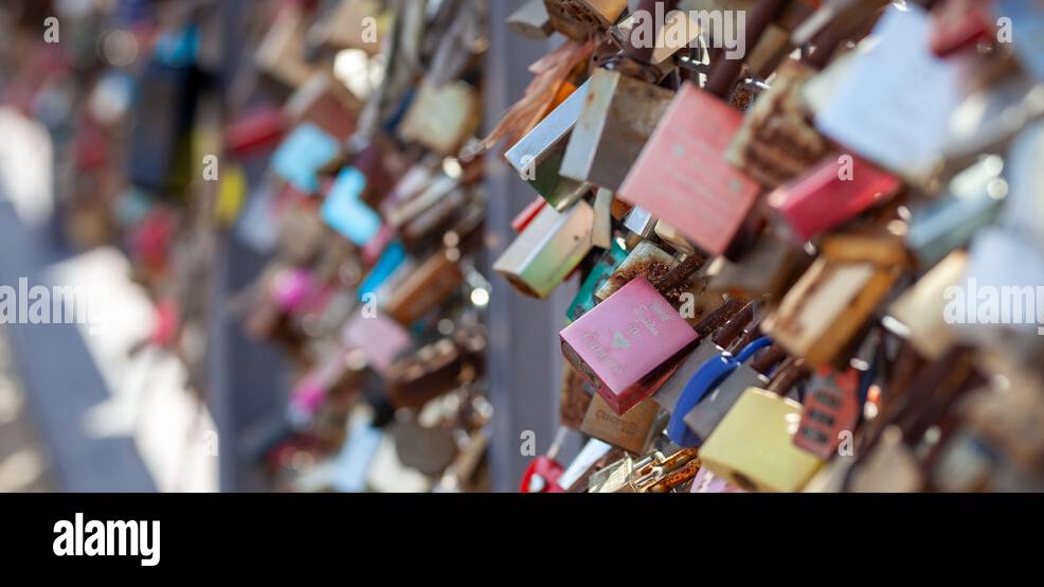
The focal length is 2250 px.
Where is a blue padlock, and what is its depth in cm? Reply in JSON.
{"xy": [705, 389], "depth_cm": 79.9}
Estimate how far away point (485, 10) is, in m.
1.091
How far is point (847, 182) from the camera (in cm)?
68.7
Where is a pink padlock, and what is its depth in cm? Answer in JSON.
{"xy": [628, 343], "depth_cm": 83.0}
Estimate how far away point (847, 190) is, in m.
0.688
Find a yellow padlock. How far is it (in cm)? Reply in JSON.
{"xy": [760, 445], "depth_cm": 74.5}
